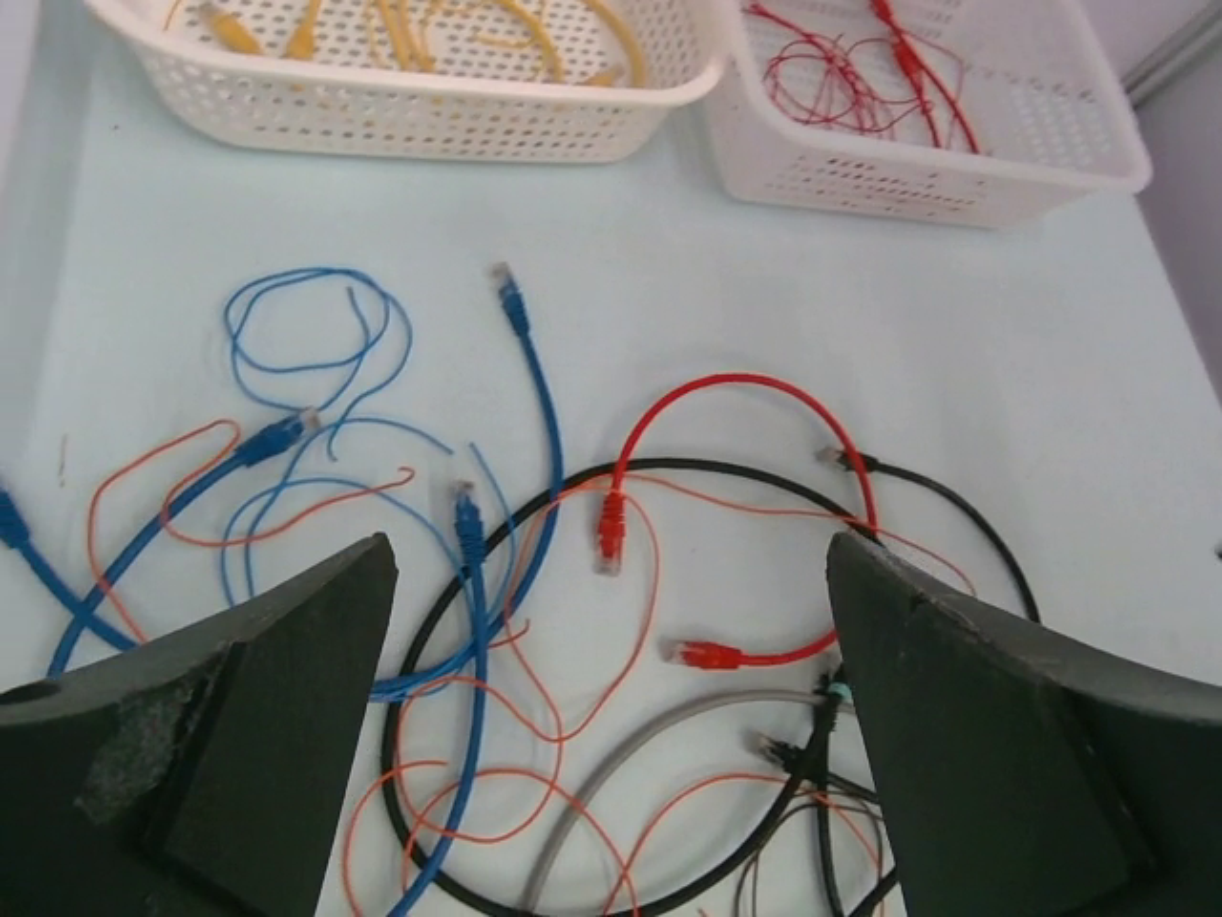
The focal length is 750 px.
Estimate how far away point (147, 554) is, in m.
0.337
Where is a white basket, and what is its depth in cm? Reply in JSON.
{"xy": [333, 104], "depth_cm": 38.3}
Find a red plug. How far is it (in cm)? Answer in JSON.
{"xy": [697, 654], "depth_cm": 40.3}
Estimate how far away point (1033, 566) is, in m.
0.516
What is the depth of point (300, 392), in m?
0.386
